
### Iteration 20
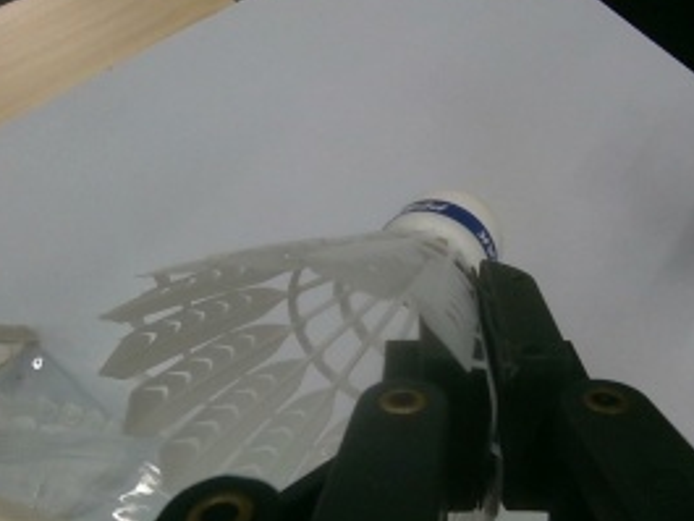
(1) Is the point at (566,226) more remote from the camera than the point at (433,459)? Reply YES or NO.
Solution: YES.
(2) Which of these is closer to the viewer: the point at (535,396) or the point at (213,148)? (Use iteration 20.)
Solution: The point at (535,396).
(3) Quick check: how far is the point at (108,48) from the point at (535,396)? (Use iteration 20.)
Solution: 45.0 centimetres.

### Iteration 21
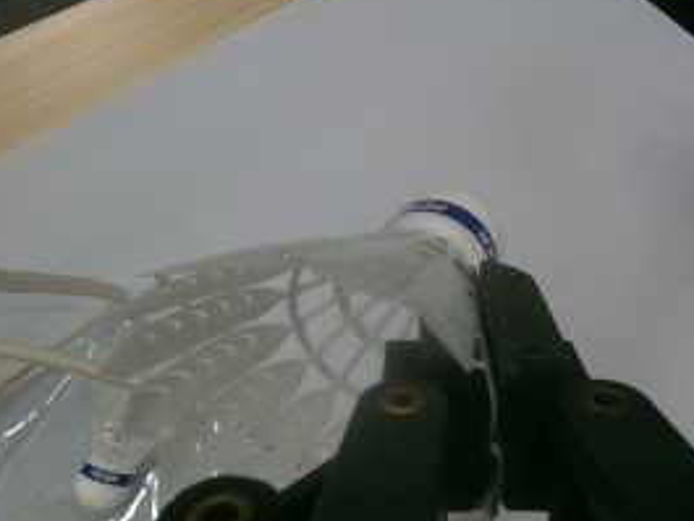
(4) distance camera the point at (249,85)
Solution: 43.4 centimetres.

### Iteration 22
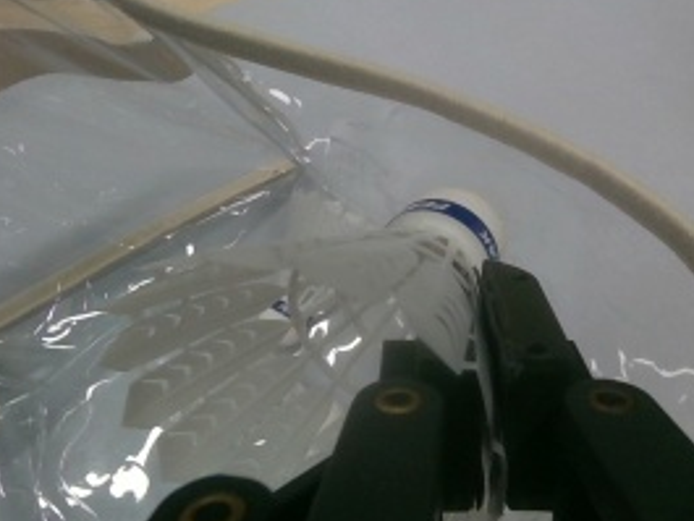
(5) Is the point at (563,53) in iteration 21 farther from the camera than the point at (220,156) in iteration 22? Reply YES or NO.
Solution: YES.
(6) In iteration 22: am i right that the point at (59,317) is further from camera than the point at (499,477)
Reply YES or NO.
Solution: YES.

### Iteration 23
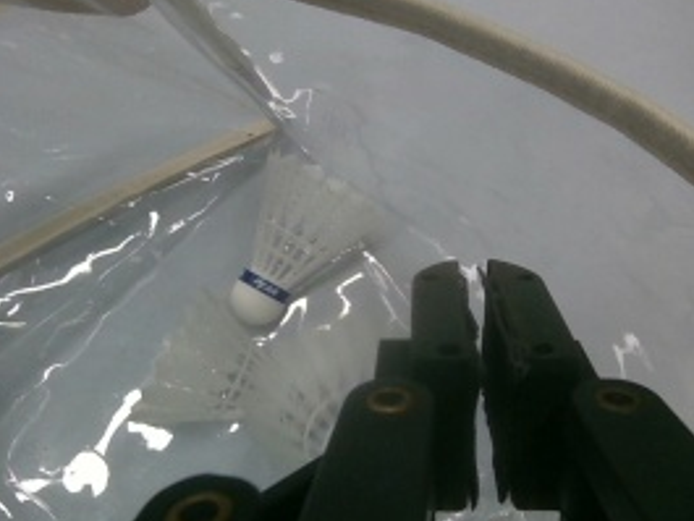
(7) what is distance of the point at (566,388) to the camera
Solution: 7.4 centimetres.

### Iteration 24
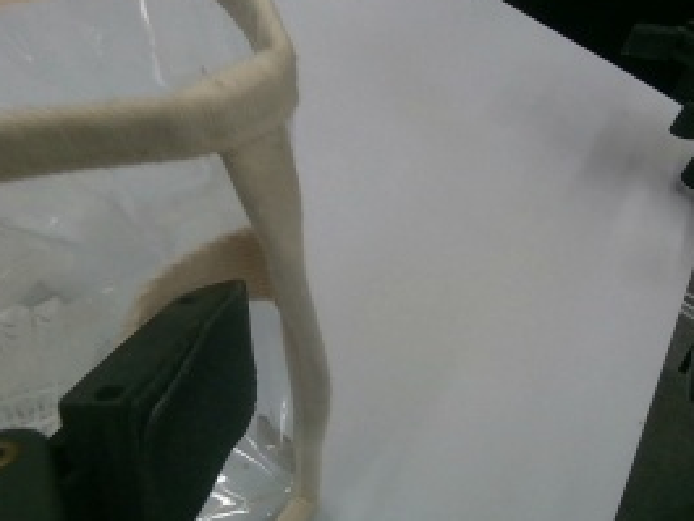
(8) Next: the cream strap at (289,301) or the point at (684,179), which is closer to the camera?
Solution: The cream strap at (289,301).
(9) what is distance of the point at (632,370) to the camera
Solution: 33.7 centimetres.
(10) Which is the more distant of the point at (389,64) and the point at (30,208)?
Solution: The point at (389,64).

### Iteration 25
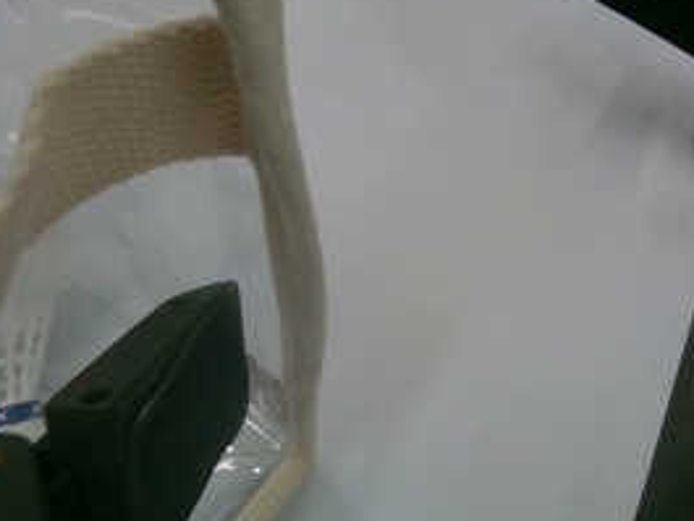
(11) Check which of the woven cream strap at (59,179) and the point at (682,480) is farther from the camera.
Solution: The point at (682,480).
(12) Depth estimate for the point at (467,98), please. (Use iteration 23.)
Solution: 35.4 centimetres.
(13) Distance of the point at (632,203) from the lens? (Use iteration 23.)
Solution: 34.7 centimetres.
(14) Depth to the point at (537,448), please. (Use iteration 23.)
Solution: 7.6 centimetres.
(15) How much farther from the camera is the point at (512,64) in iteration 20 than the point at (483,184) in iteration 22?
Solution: 11.0 centimetres.
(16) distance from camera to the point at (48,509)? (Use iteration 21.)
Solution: 30.9 centimetres.
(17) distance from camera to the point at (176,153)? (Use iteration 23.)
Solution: 31.4 centimetres.
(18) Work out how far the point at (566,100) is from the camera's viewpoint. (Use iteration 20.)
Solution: 46.8 centimetres.
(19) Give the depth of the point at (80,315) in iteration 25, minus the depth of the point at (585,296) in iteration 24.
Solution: -12.6 centimetres.
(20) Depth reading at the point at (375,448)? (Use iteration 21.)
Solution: 6.3 centimetres.
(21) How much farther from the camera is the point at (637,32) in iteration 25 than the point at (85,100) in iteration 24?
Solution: 16.0 centimetres.
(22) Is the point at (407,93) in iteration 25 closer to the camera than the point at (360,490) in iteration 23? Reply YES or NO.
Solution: NO.
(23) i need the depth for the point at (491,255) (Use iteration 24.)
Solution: 37.3 centimetres.
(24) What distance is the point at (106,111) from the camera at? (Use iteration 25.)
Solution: 7.9 centimetres.
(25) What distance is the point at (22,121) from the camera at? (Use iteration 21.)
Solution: 41.7 centimetres.
